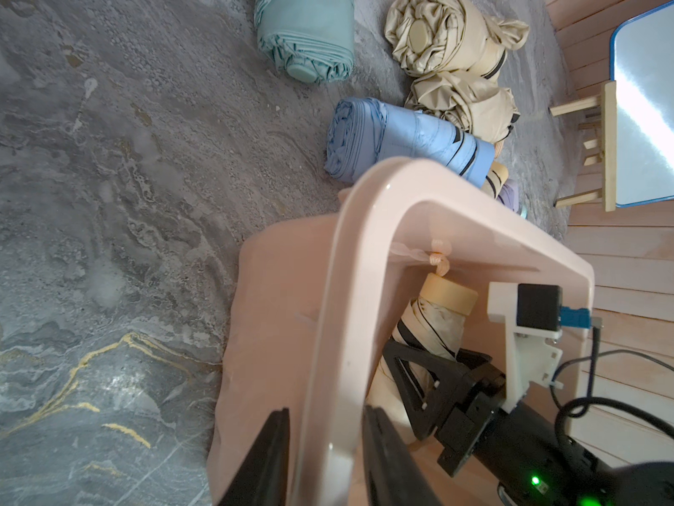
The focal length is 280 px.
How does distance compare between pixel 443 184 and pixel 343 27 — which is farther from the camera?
pixel 343 27

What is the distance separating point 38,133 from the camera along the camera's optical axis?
0.13m

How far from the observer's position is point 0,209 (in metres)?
0.12

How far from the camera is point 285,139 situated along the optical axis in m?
0.21

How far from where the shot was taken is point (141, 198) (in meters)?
0.16

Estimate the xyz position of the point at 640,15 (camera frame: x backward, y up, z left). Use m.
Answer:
(-0.449, 0.332, -0.452)

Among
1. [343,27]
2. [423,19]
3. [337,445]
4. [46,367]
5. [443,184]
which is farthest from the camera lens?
[423,19]

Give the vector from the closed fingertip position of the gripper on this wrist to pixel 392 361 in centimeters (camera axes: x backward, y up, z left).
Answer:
(-14.8, -3.5, -5.0)

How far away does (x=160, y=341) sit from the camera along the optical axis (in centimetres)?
16.9

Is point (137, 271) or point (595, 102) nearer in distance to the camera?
point (137, 271)

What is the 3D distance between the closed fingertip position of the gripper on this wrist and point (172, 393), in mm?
134

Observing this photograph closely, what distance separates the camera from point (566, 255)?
0.20 m

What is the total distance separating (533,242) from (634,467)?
0.14 meters

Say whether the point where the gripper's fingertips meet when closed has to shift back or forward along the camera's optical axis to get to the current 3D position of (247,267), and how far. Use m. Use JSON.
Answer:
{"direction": "forward", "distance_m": 0.089}

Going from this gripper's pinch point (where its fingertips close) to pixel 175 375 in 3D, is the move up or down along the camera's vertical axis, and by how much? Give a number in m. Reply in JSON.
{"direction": "down", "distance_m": 0.021}

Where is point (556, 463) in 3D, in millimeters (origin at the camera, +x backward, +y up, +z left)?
(-190, -131, -145)

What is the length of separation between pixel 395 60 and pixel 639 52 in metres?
0.47

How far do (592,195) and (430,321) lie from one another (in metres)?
0.56

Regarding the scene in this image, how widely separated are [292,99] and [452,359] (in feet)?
0.75

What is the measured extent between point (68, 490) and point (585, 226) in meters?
0.95

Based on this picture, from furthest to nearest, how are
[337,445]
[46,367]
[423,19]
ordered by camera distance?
1. [423,19]
2. [46,367]
3. [337,445]

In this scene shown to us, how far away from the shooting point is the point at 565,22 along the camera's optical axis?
54.8 cm

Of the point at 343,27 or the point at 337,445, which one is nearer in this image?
the point at 337,445

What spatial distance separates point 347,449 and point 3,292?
0.560 ft

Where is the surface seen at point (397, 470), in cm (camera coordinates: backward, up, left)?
(-6.5, -4.7, -1.4)

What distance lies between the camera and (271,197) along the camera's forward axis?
0.21 meters

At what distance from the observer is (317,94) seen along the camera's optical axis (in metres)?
0.23
